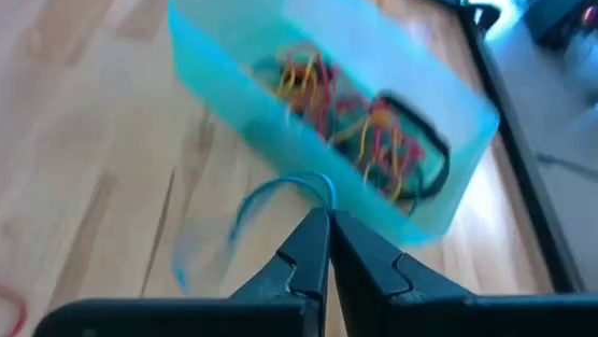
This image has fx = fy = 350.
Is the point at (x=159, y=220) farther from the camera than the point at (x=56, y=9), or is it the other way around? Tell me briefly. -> the point at (x=56, y=9)
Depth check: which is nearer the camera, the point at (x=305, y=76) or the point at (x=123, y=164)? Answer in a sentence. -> The point at (x=123, y=164) is the nearer one.
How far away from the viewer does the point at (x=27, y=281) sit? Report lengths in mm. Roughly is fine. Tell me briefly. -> About 189 millimeters.
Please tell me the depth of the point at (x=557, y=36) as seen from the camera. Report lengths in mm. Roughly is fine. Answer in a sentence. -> That's 2907 millimeters.
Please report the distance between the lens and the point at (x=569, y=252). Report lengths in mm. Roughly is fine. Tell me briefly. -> Somewhere near 342 millimeters.
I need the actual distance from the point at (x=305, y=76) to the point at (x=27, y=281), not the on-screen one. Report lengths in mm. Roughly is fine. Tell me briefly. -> Somewhere around 252 millimeters.
